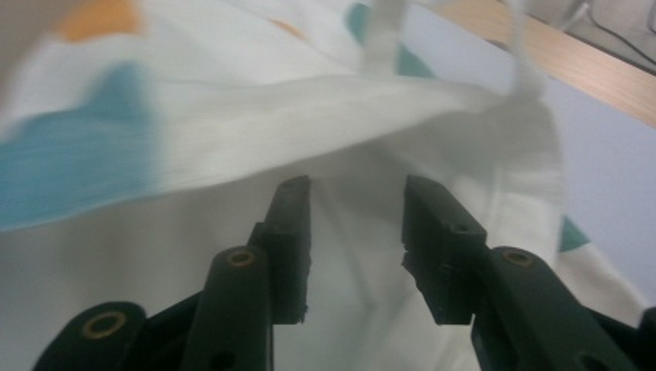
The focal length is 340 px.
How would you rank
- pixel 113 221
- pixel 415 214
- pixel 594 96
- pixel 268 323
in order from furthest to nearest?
pixel 594 96, pixel 113 221, pixel 415 214, pixel 268 323

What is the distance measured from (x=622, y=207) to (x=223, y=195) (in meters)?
0.25

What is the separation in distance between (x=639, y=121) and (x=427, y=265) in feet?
0.92

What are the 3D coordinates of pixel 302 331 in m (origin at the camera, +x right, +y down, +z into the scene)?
(-0.012, 0.068, 0.155)

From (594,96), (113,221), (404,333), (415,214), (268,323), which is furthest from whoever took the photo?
(594,96)

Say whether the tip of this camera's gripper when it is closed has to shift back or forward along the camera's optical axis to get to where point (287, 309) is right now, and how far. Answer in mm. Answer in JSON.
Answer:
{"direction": "back", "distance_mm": 34}

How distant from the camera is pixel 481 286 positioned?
0.07 meters

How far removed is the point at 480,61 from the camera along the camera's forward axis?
278 millimetres

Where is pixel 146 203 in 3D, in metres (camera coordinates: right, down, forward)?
(-0.099, 0.010, 0.183)

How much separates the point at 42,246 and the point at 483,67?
31.8 cm

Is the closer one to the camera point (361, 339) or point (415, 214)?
point (415, 214)

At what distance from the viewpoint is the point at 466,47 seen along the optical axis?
11.25 inches

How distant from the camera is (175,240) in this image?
0.18m

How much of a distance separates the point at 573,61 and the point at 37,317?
1.429ft

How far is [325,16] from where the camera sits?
0.29 m

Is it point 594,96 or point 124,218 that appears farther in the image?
point 594,96

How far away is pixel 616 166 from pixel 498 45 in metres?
0.15

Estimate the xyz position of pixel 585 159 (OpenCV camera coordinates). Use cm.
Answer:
(17.9, -1.7, 23.1)

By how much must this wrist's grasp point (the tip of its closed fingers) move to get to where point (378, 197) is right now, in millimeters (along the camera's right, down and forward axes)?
(20, 0, 82)

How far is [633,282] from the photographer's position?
7.43 inches

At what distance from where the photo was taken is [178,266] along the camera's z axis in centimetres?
17.2

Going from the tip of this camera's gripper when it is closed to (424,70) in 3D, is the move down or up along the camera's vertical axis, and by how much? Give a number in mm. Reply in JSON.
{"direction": "up", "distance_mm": 98}

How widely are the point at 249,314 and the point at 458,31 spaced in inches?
12.45

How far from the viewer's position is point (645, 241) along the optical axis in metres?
0.20

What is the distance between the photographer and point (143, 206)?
183mm

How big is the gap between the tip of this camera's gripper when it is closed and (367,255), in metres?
0.07

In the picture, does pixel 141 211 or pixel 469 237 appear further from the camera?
pixel 141 211
